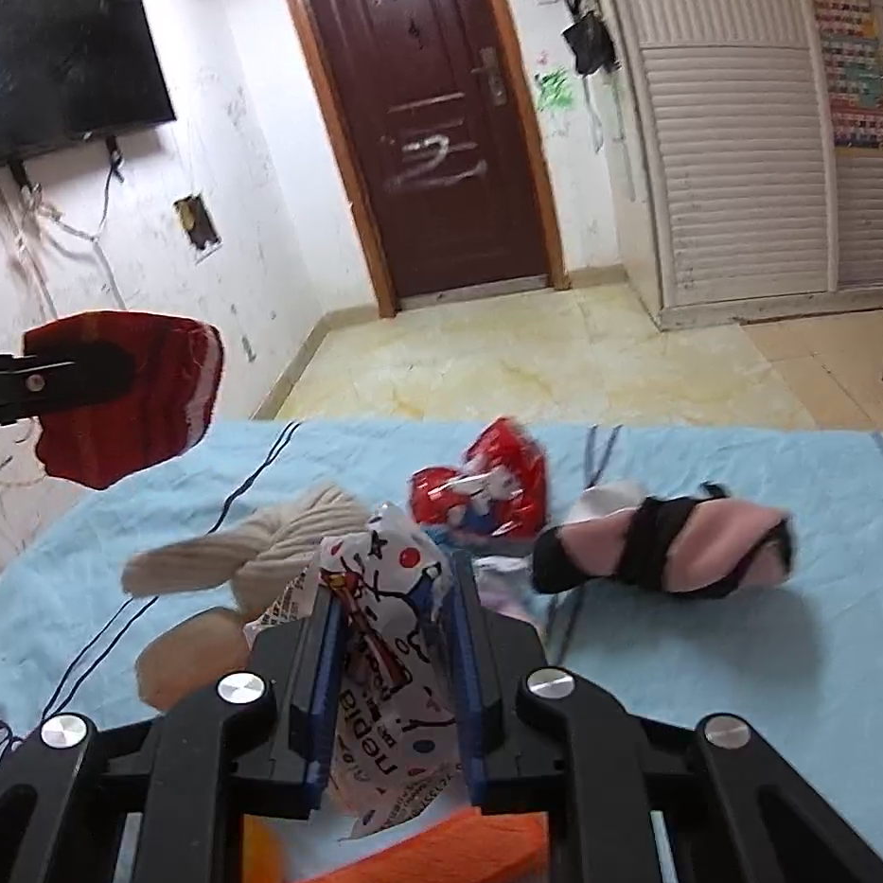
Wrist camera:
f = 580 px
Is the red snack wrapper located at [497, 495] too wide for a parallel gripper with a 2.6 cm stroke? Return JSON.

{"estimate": true}

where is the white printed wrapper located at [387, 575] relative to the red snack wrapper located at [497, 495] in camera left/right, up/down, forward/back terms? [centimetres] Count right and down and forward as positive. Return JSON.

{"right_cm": -4.6, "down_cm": 0.0, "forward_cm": -13.9}

